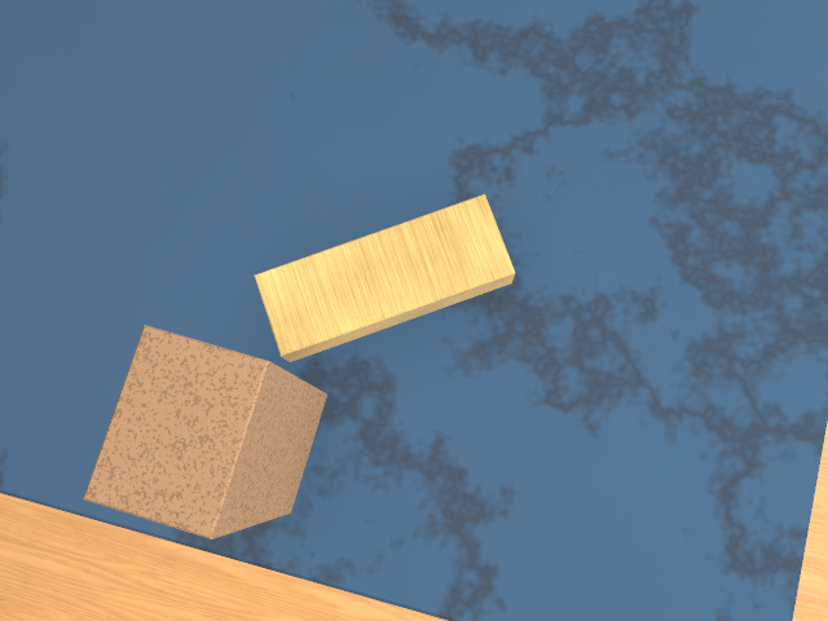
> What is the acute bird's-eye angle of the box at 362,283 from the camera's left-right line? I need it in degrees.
20
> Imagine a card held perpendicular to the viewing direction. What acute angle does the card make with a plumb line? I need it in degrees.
79
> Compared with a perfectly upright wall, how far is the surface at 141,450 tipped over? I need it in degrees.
90
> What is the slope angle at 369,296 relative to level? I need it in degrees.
0
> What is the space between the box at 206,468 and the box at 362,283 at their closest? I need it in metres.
0.01
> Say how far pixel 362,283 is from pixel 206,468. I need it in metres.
0.16
